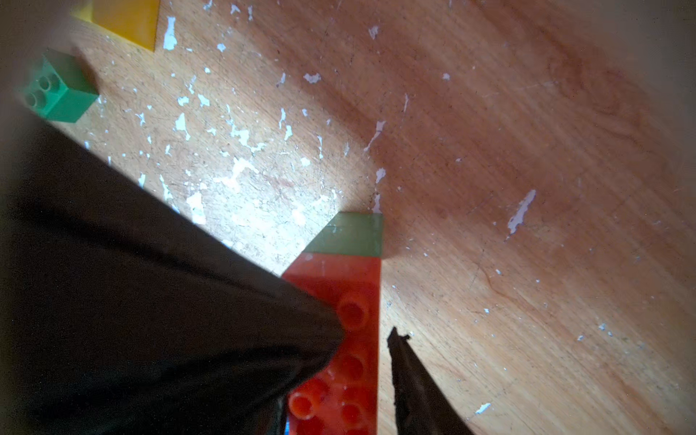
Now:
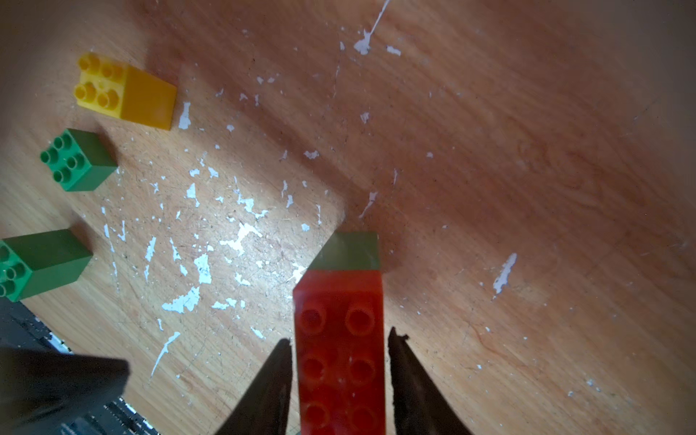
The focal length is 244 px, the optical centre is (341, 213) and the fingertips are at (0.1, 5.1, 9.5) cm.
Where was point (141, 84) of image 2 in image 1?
out of view
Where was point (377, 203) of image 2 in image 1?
[385, 133]
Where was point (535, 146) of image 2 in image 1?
[568, 65]
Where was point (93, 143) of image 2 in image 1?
[69, 65]
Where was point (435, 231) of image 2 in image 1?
[448, 165]
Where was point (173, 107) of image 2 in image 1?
[156, 23]
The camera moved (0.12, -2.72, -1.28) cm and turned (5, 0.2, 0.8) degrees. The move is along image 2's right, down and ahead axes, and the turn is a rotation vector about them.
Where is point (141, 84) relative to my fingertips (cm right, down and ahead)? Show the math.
In image 1: out of view, so can't triangulate
Estimated depth ≈ 15.7 cm
Right of the camera ≈ -12.9 cm
Down from the camera ≈ -7.7 cm
Offset = (right, down, depth) - fingertips = (-12.9, -7.7, 15.7) - (0.1, 5.1, 9.5) = (-13.0, -12.8, 6.2) cm
Would the fingertips close on that exact spot? no
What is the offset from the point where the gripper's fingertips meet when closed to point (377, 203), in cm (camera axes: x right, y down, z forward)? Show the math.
In image 1: (385, 133)
Lens distortion: small, but non-square pixels can throw off triangulation
Estimated depth ≈ 17.1 cm
Right of the camera = (x - centre x) * depth / focal length = (377 - 341) * 17.1 / 244 = 2.5 cm
Down from the camera = (y - centre y) * depth / focal length = (203 - 213) * 17.1 / 244 = -0.7 cm
Offset = (right, down, depth) - fingertips = (2.5, -0.7, 17.1) - (0.1, 5.1, 9.5) = (2.4, -5.8, 7.6) cm
Would the fingertips close on that exact spot? no
